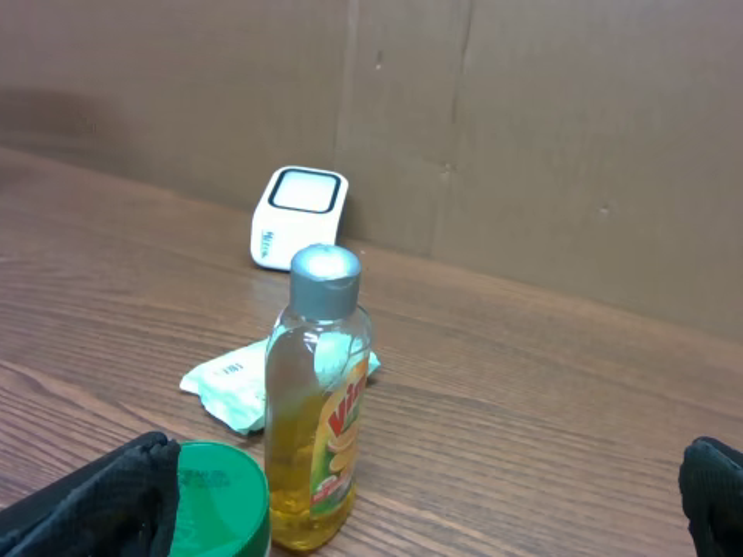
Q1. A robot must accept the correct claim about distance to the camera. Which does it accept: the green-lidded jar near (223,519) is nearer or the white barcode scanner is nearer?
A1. the green-lidded jar is nearer

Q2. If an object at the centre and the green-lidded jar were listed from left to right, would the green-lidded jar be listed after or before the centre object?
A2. before

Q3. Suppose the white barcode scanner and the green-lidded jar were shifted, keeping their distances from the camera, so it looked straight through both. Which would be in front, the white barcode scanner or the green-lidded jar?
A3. the green-lidded jar

